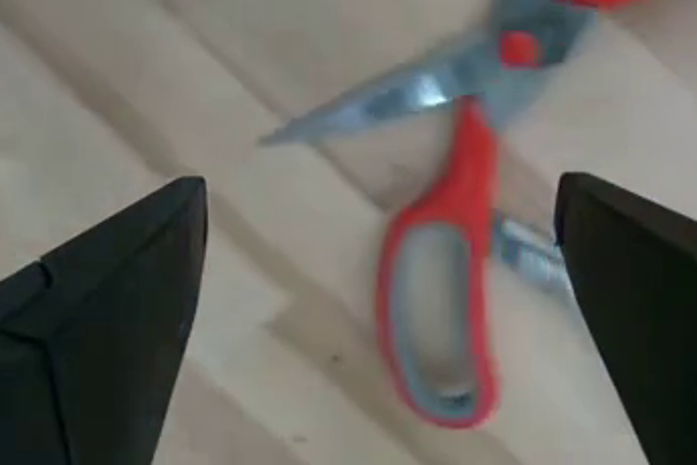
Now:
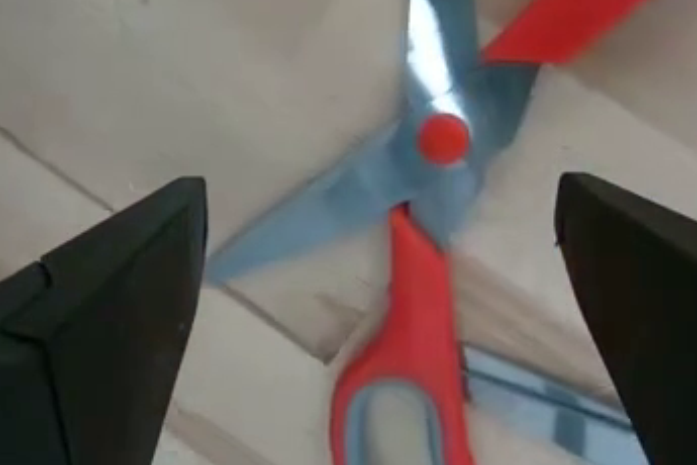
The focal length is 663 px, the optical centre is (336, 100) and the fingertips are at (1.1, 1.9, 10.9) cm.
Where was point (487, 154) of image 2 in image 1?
[544, 69]
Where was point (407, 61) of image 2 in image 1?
out of view
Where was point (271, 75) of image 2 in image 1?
out of view
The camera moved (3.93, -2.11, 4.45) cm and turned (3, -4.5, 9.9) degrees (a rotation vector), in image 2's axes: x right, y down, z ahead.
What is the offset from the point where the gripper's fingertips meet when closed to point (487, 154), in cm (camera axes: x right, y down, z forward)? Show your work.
In image 1: (544, 69)
Lens distortion: small
Corrected for the turn = (544, 69) rotated by (-3, 4.5, -9.9) degrees = (596, 62)
Disparity in x = 596 - 487 = 109 px
Pixels from centre = 596 - 336 = 260 px
Depth = (focal length * move right - pixels from centre * move ahead) / disparity = (663 * 3.93 - 260 * 4.45) / 109 = (2605.59 - 1157) / 109 = 1448.59 / 109 = 13.3 cm
Right of the camera = (x - centre x) * depth / focal length = (487 - 336) * 13.3 / 663 = 3.0 cm
Down from the camera = (y - centre y) * depth / focal length = (154 - 100) * 13.3 / 663 = 1.1 cm
From the fingertips = (right, down, depth) - fingertips = (3.0, 1.1, 13.3) - (1.1, 1.9, 10.9) = (1.9, -0.8, 2.4) cm
Between the fingers? no
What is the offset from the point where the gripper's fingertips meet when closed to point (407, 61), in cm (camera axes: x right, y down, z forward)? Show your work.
In image 1: out of view, so can't triangulate
Estimated depth: about 13.7 cm
Right of the camera = (x - centre x) * depth / focal length = (407 - 336) * 13.7 / 663 = 1.5 cm
Down from the camera = (y - centre y) * depth / focal length = (61 - 100) * 13.7 / 663 = -0.8 cm
From the fingertips = (right, down, depth) - fingertips = (1.5, -0.8, 13.7) - (1.1, 1.9, 10.9) = (0.4, -2.7, 2.8) cm
Between the fingers? no
